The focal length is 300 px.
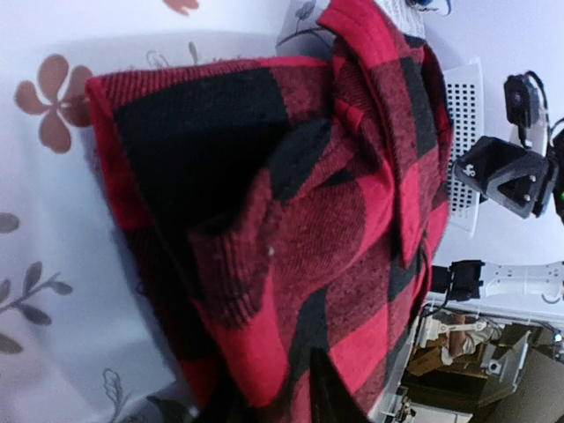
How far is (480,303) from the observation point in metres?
0.765

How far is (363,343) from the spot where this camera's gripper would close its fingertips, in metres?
0.044

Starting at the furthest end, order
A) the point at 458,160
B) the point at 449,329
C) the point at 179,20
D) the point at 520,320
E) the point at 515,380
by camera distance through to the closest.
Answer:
the point at 449,329 > the point at 520,320 > the point at 515,380 > the point at 458,160 > the point at 179,20

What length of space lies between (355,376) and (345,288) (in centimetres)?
5.3

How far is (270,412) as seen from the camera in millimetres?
67

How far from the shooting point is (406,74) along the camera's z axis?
0.306ft

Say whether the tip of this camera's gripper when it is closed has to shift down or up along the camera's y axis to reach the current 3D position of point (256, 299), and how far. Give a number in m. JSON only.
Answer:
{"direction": "up", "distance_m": 0.034}

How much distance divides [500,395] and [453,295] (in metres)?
0.499

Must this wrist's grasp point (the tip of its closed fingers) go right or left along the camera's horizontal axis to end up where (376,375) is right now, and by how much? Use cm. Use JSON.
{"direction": "right", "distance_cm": 5.1}

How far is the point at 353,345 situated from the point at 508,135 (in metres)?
0.746

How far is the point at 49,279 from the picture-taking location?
0.141 feet

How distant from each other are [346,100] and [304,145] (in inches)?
1.05

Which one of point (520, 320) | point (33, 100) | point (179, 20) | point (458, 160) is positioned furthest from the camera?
point (520, 320)

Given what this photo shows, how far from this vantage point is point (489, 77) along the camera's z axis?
21.76 inches

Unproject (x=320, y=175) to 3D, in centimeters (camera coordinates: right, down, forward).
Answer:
(1.0, -0.8, 7.6)

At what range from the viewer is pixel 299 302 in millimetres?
78

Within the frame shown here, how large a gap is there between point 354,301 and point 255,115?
7.8cm

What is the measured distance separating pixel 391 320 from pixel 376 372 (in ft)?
0.105

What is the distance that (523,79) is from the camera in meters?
0.210

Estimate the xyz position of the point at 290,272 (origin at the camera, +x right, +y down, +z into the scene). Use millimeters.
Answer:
(3, 15, 70)

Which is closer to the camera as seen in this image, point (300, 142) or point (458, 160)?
point (300, 142)

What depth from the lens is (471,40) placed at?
0.537 m

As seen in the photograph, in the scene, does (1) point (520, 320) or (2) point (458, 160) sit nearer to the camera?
(2) point (458, 160)

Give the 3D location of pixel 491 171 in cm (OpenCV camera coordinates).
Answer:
(24.0, -4.1, 28.1)

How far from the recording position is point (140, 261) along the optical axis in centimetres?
5.9

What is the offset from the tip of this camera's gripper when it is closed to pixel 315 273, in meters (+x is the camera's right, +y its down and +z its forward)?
(0.009, -0.035, -0.018)

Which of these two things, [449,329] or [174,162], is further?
[449,329]
